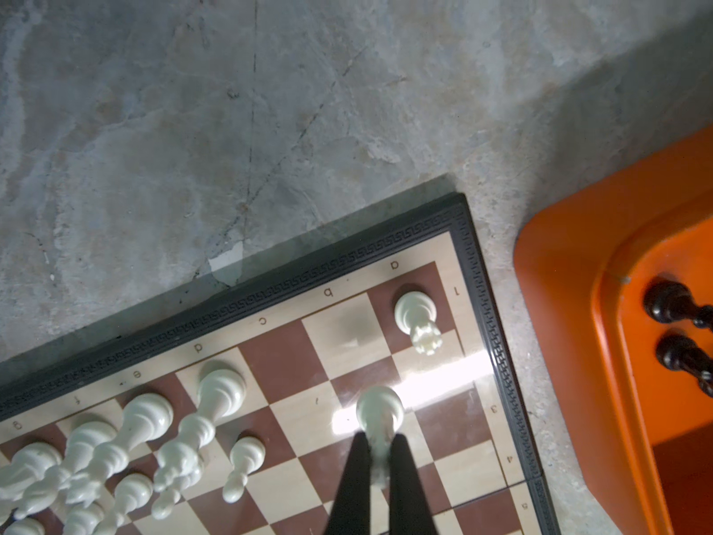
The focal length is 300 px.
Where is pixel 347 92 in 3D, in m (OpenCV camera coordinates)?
(-0.003, -0.066, 0.125)

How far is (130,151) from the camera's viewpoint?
0.132 metres

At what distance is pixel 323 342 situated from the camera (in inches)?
5.32

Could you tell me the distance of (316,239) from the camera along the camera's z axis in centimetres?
13.9

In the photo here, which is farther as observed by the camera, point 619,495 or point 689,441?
point 689,441

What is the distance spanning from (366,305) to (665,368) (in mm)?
160

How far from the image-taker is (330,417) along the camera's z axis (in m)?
0.144

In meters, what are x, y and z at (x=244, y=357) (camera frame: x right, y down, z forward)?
(-0.049, 0.038, 0.137)

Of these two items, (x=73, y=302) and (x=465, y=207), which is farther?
(x=73, y=302)

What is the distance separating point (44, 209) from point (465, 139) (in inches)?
7.19

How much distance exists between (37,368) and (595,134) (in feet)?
0.921

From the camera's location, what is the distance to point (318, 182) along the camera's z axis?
13.3 cm

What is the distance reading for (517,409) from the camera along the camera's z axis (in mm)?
142

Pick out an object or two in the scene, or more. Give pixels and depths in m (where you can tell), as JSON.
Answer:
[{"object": "white rook", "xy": [416, 319]}, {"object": "glossy white plastic pawn", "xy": [379, 408], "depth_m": 0.101}]

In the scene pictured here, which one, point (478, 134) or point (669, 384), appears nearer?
point (478, 134)

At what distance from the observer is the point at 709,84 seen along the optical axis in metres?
0.120

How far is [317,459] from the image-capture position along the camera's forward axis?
0.149 meters

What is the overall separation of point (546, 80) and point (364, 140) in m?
0.079
